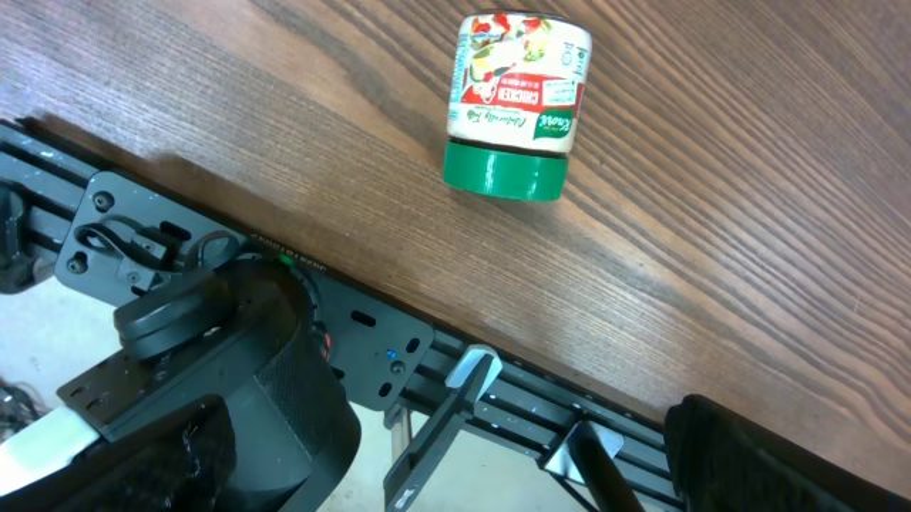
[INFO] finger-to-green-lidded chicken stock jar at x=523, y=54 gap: 17 cm.
